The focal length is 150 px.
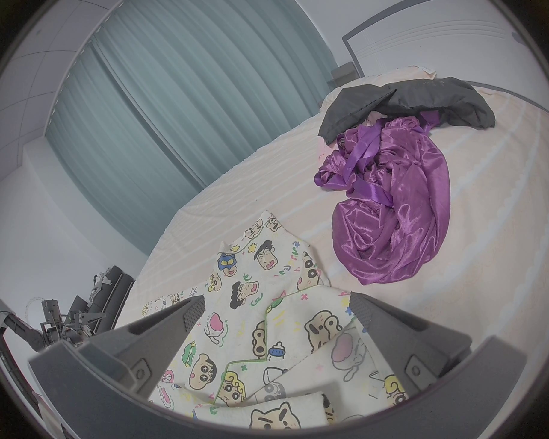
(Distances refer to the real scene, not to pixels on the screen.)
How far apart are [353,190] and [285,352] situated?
9.19 inches

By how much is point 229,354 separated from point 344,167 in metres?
0.324

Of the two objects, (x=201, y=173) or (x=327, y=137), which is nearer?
(x=327, y=137)

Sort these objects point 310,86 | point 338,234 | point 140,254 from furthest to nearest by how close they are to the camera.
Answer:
point 140,254 → point 310,86 → point 338,234

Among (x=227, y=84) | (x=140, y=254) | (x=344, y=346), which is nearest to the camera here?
(x=344, y=346)

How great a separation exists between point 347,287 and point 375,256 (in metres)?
0.045

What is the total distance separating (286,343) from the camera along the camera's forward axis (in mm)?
138

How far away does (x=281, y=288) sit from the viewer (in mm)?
184

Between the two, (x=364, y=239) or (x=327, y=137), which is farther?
(x=327, y=137)

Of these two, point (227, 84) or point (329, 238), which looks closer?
point (329, 238)

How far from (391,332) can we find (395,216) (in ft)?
0.474

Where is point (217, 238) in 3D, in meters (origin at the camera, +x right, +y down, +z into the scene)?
(-0.158, 0.054, 0.417)

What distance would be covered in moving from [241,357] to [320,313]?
105 millimetres

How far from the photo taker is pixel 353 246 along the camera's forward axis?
15.6cm

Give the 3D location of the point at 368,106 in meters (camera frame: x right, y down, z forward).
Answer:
(0.192, -0.231, 0.244)

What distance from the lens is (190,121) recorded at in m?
1.123

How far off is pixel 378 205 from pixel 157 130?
1745mm

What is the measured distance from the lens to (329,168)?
0.933 feet

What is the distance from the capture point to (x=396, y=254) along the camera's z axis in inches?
5.09

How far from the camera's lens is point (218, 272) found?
10.51 inches

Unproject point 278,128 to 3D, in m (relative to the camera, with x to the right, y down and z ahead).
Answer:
(0.038, -0.807, 1.256)

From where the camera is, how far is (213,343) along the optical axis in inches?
6.98

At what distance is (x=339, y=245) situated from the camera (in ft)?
0.551
